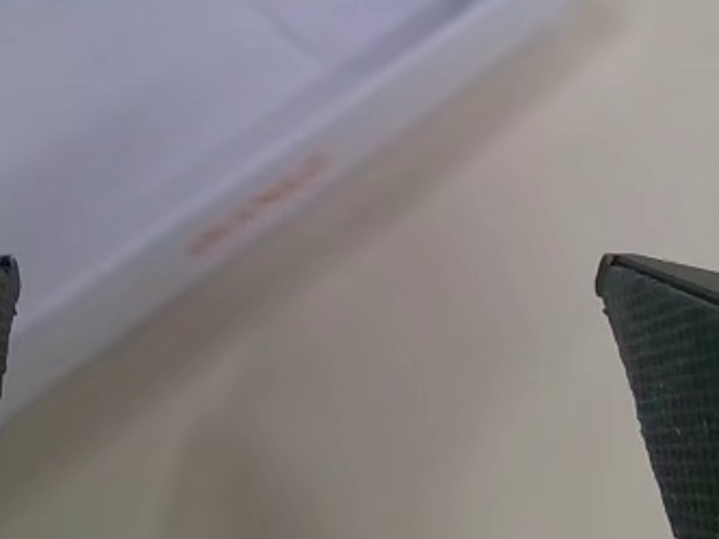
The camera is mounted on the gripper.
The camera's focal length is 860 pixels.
Query: Which is closer to the camera if you compare the spot at [70, 122] and the spot at [683, 533]?
Result: the spot at [683, 533]
Query: What's the camera depth reading for the spot at [24, 174] (m)?
Result: 0.157 m
Query: The spot at [293, 529] — depth (m)?
Result: 0.133 m
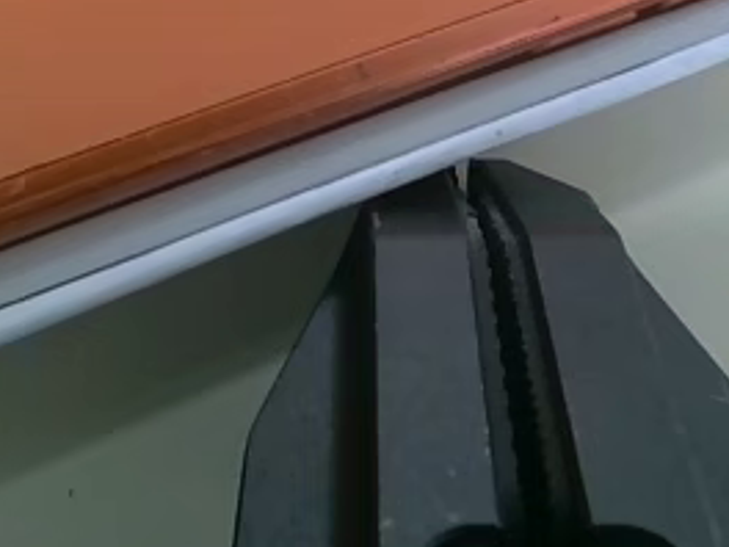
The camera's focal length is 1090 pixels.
Query: What's the camera depth reading for the spot at [545, 194] (m)?
Result: 0.090 m
Query: The spot at [236, 128] — depth (m)?
Result: 0.077 m
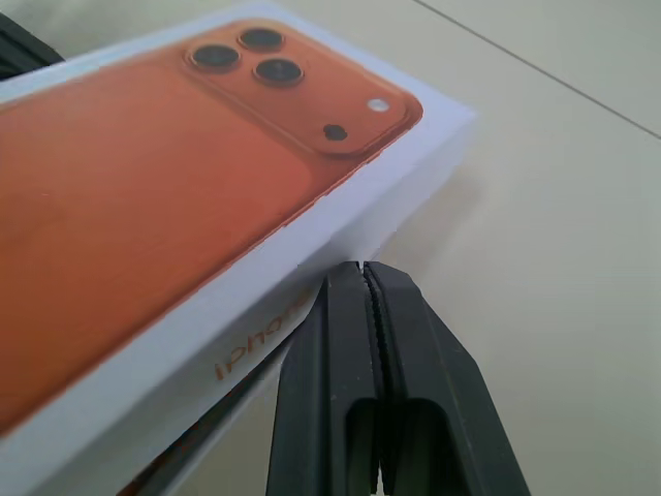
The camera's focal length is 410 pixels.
Query: What's the camera depth reading for the spot at [234, 72] (m)?
Result: 0.123 m
Query: The spot at [438, 279] — depth (m)?
Result: 0.141 m
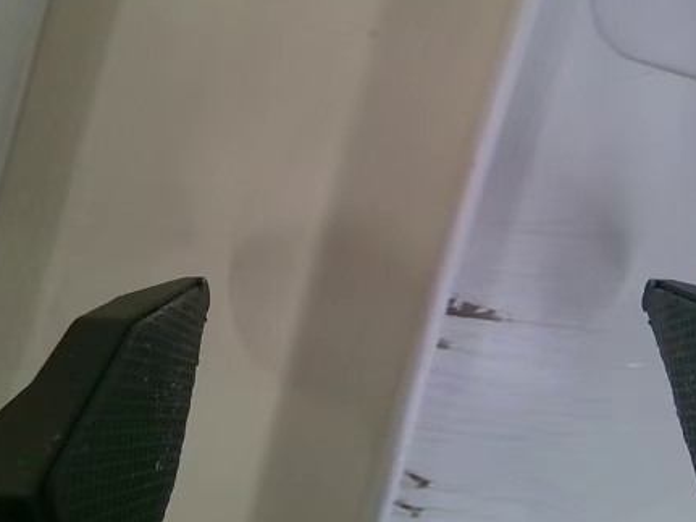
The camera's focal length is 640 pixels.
Query: What's the camera depth reading for the spot at [645, 317] (m)?
Result: 0.118 m
Query: The spot at [578, 277] — depth (m)?
Result: 0.117 m
